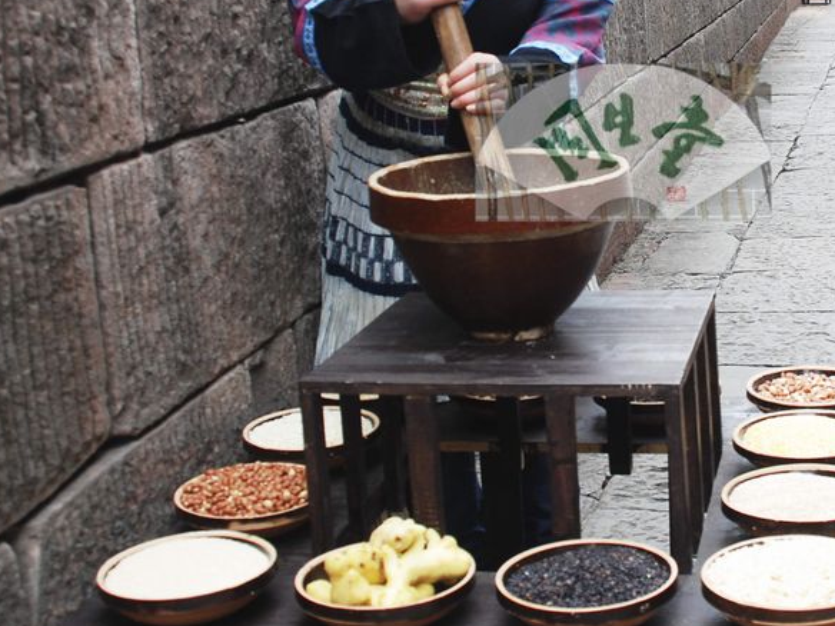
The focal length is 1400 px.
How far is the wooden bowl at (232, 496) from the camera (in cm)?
241.8
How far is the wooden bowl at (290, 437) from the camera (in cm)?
268.8
